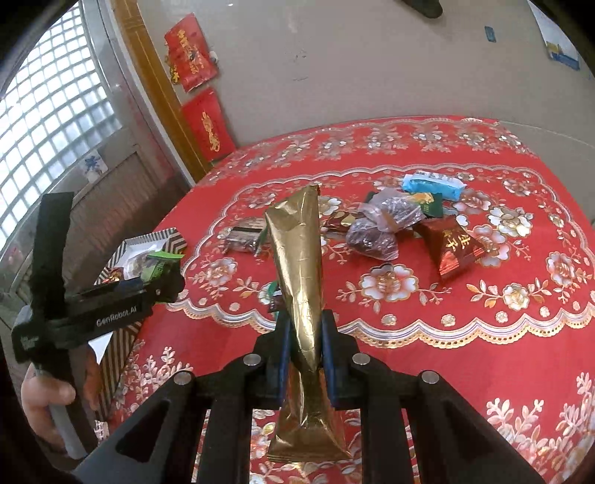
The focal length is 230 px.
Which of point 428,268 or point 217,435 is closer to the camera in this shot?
point 217,435

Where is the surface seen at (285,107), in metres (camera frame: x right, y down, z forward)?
(-0.055, -0.444, 0.576)

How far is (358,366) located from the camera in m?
0.072

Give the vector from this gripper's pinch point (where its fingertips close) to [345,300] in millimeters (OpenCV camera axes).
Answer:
(36, 2, 66)

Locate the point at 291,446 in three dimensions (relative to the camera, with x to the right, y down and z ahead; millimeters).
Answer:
(-5, 84, 75)

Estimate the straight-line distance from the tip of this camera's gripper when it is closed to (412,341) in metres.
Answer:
0.088

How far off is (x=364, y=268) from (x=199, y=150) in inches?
32.33

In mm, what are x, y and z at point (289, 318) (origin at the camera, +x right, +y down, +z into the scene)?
(-7, 31, 113)

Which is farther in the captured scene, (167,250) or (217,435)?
(167,250)

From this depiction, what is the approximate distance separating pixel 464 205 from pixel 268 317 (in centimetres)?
25.6

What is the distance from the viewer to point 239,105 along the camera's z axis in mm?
600

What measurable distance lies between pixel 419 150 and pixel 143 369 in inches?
21.03

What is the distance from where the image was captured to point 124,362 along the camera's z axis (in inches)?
8.31

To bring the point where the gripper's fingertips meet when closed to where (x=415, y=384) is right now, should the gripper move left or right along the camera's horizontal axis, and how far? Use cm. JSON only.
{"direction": "right", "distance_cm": 3.8}

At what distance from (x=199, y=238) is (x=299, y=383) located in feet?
1.049

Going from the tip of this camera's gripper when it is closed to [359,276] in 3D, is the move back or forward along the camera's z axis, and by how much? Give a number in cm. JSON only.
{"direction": "forward", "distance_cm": 7.8}

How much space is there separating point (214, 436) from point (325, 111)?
0.697 meters

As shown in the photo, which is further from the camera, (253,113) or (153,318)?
(253,113)

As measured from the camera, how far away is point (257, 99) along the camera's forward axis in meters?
0.574

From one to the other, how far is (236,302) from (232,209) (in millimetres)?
204

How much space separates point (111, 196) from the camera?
1.635 feet

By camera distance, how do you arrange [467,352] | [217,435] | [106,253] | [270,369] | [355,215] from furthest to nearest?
[106,253], [355,215], [467,352], [270,369], [217,435]

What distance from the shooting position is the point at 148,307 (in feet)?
0.443

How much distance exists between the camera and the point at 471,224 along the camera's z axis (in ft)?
0.657

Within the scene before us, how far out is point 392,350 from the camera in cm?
15.1

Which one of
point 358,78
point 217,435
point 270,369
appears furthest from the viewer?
point 358,78

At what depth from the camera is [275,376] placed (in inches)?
2.82
